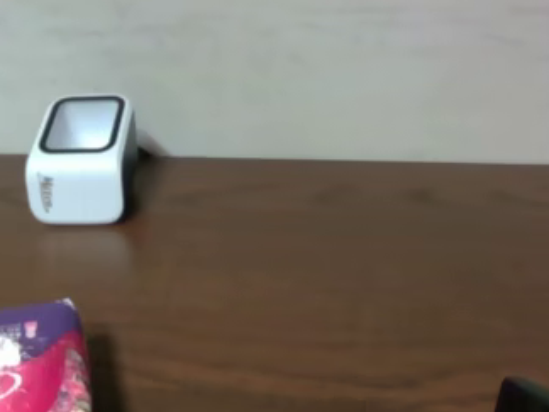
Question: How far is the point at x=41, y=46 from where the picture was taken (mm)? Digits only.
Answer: 569

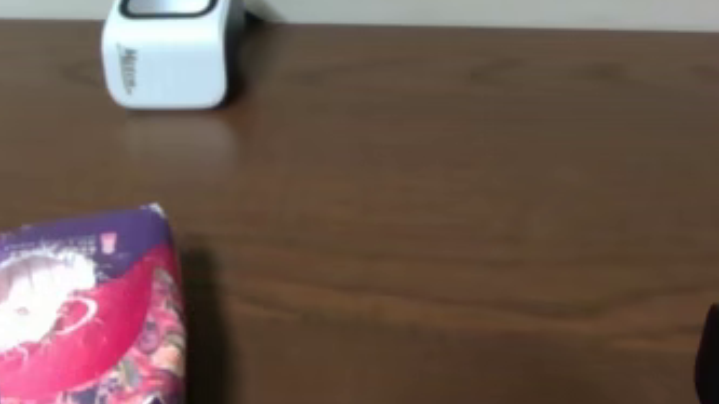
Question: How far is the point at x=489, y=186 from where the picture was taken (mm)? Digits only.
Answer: 408

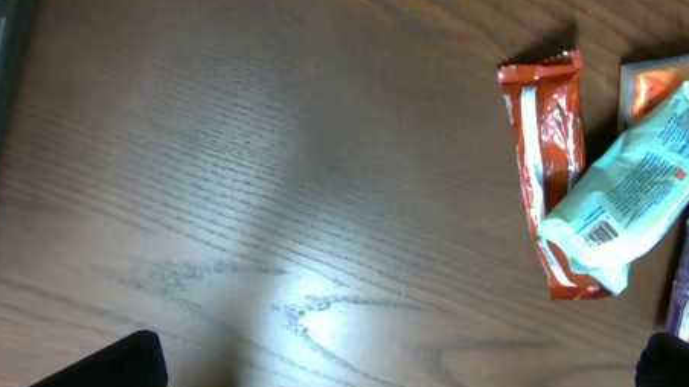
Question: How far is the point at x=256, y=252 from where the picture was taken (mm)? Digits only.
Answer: 352

